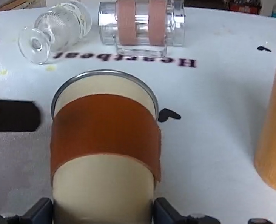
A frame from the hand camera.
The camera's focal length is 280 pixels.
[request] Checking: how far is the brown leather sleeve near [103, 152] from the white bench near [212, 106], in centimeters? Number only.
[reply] 20.1
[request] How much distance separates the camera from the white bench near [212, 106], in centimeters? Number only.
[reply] 29.5
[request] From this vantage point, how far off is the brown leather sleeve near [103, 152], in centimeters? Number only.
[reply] 11.9
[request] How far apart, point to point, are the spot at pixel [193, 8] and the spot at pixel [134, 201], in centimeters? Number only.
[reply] 60.9
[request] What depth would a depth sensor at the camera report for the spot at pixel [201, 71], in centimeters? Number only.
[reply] 36.3
